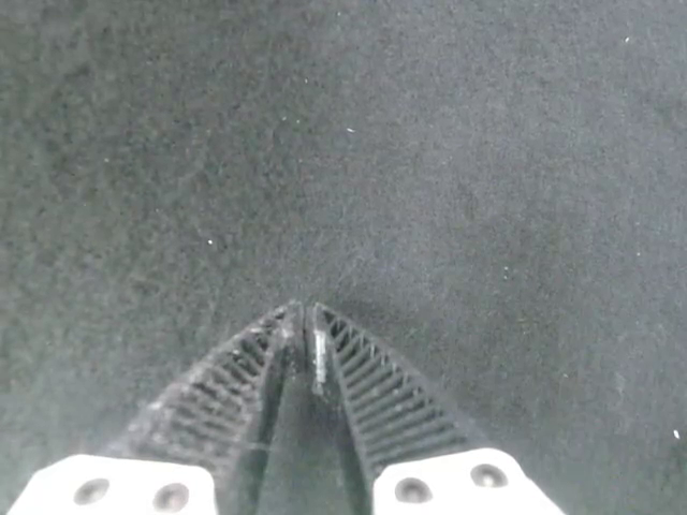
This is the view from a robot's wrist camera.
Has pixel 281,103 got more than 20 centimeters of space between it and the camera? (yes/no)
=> no
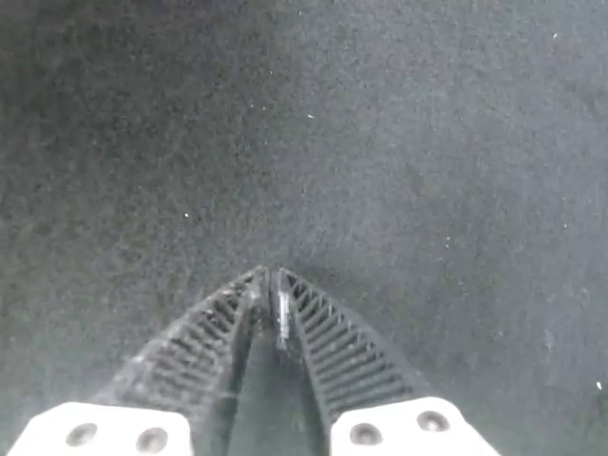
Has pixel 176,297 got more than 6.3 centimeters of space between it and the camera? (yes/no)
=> yes
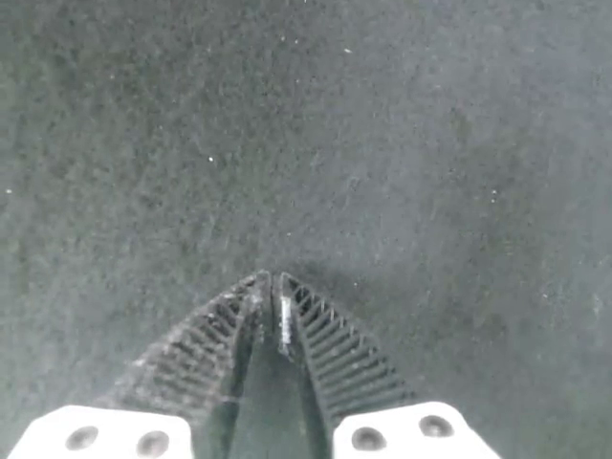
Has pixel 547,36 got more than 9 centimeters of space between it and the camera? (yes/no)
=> yes
